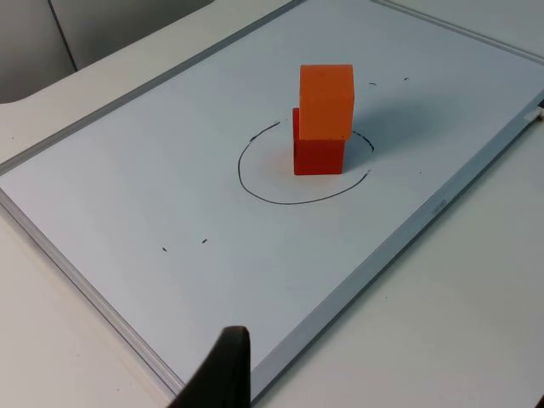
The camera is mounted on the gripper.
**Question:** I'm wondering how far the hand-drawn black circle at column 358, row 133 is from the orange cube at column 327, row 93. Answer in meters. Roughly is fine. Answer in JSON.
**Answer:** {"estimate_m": 0.12}

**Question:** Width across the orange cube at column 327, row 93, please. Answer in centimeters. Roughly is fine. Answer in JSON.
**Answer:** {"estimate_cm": 5}

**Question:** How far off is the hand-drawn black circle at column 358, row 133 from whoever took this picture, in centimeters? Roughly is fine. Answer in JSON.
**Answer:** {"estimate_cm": 57}

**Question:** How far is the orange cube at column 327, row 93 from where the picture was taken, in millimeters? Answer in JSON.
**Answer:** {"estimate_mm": 461}

